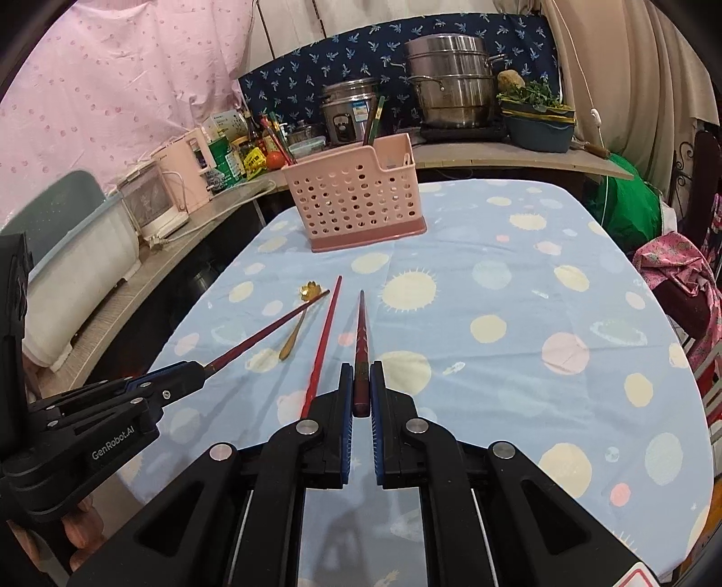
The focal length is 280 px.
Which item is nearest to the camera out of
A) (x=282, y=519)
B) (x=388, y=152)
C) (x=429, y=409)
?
(x=282, y=519)

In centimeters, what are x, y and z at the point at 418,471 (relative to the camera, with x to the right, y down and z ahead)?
(1.4, 4.3, 6.2)

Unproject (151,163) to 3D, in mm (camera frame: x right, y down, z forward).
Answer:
(-575, -381, 527)

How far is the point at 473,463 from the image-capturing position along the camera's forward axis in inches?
2.50

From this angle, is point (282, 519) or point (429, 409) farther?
point (429, 409)

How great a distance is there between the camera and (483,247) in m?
0.341

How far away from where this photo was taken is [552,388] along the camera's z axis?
18.1 cm

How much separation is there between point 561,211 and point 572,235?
0.091 m

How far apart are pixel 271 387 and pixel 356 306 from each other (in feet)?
0.427

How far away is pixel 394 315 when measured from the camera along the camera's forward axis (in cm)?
29.3

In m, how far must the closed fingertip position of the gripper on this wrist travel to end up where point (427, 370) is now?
0.119

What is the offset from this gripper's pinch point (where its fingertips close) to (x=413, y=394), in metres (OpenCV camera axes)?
(0.041, 0.038, 0.091)

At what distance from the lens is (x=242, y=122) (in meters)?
1.093

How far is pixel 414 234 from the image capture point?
40.5 centimetres

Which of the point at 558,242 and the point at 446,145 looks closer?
the point at 558,242

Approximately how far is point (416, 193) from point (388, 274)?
0.132 m

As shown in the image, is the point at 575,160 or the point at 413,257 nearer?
the point at 413,257

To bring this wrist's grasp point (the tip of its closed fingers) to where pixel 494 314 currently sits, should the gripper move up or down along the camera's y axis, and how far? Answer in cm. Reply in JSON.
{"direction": "up", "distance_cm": 2.6}

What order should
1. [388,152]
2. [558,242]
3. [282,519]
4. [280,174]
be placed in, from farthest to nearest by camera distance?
[280,174], [388,152], [558,242], [282,519]

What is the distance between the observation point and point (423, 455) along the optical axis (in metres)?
0.066

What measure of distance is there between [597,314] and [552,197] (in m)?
0.329

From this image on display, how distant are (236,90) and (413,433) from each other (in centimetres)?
155.8

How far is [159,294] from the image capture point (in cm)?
68.5

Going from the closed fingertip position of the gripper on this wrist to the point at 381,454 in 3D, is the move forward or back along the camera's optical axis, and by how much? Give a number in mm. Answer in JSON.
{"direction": "back", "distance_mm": 61}

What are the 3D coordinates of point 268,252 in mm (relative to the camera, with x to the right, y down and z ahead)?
(-175, -94, 491)

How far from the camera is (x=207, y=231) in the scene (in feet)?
1.778

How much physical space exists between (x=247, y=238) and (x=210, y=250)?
0.487ft
